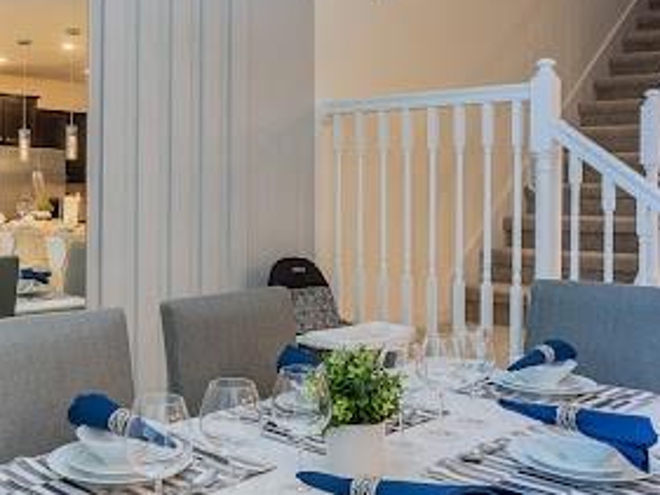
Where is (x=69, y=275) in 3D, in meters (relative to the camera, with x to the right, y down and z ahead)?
(-0.84, 0.09, 2.93)

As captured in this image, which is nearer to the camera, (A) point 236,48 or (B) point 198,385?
(B) point 198,385

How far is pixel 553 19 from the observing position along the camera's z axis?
5.65 meters

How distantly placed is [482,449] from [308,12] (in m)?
2.46

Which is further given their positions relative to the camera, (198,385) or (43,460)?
(198,385)

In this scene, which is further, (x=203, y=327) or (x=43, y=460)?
(x=203, y=327)

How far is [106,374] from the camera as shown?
1.95m

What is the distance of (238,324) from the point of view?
2.27 metres

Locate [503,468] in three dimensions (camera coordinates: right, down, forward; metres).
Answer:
(0.30, 0.38, 1.46)

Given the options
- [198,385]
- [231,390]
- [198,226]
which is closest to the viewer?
[231,390]

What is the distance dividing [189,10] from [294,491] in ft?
7.27

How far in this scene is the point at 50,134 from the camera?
2.87 meters

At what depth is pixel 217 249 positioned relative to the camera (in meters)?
3.29

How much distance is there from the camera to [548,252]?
9.81 ft

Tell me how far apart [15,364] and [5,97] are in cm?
127

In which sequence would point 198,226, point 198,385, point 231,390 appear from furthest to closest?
point 198,226 > point 198,385 > point 231,390

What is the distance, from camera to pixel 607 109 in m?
5.71

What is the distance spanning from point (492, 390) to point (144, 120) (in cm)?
169

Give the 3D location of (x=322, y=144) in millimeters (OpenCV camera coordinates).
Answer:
(-23, -448, 3687)

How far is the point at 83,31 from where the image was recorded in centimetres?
290

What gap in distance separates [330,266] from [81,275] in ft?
3.80

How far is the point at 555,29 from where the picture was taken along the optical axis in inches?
223

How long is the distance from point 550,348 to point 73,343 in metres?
1.05
